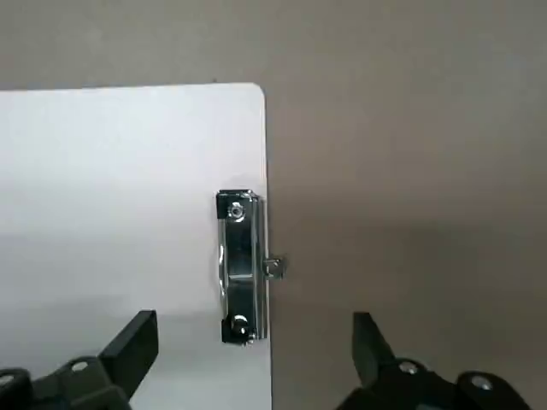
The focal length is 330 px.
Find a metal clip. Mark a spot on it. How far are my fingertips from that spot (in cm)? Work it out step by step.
Where the fingertips would meet: pixel (257, 317), depth: about 15.6 cm
Metal clip: pixel (245, 265), depth: about 20.0 cm
Forward = object depth - fingertip depth = 20.0 - 15.6 = 4.4 cm
Right of the fingertips: about -0.9 cm
Down from the fingertips: about -1.7 cm
Total distance = sqrt(forward^2 + right^2 + down^2) = sqrt(4.4^2 + (-0.9)^2 + (-1.7)^2) = 4.8 cm
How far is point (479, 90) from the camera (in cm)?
19.2
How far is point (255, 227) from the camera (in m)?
0.20
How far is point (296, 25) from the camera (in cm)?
19.0
